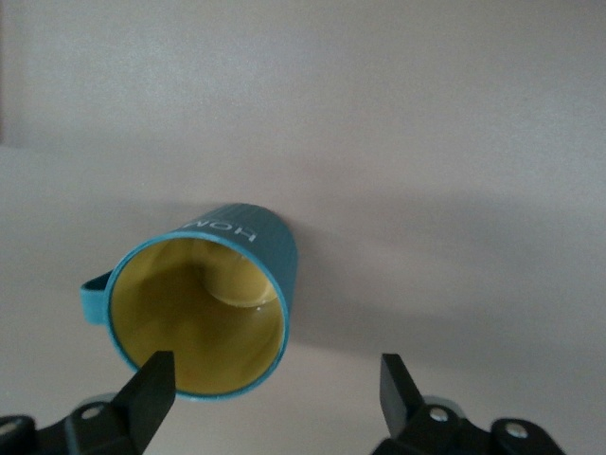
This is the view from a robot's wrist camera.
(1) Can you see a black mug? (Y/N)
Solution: N
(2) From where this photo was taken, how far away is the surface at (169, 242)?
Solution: About 201 millimetres
